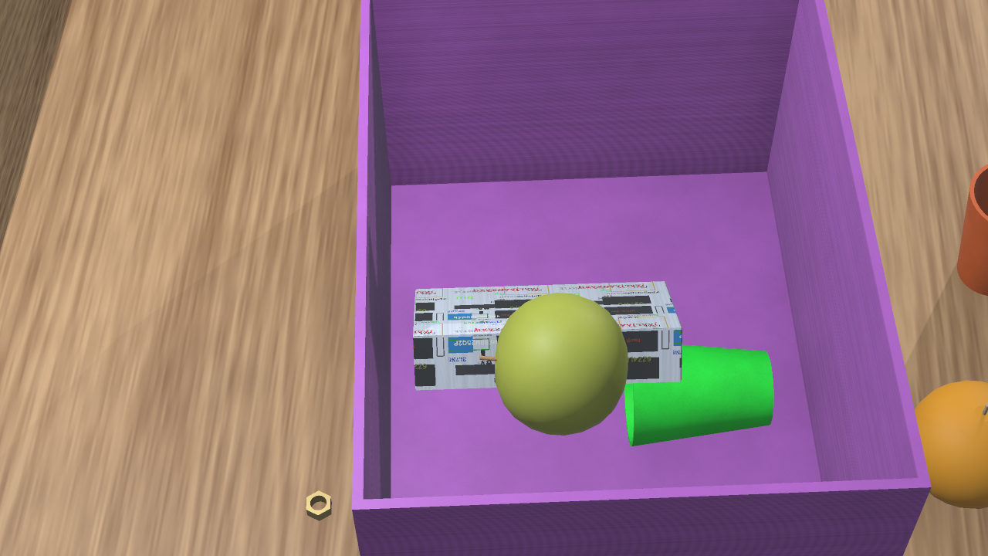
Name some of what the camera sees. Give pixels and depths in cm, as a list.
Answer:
- cup [702, 397]: 106.3 cm

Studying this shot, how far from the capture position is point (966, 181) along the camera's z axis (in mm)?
1246

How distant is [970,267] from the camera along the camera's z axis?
1169mm

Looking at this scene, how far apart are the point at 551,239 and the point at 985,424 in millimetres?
348

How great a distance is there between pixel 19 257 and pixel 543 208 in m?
0.393

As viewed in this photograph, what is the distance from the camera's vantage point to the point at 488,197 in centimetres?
124.0

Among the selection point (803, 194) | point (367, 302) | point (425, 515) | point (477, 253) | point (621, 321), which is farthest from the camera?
point (477, 253)

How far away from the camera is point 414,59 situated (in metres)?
1.137

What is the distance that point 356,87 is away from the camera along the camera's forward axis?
51.68 inches

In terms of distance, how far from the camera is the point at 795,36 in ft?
3.682

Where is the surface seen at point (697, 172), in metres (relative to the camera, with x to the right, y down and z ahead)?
(0.156, -0.081, 1.249)

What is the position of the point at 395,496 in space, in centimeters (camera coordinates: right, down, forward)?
(-6.6, 14.6, 109.0)

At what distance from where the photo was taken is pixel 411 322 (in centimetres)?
117.3

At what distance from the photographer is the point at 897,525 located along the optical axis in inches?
34.51

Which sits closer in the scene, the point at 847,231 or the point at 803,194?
the point at 847,231

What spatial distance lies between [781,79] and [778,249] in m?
0.127
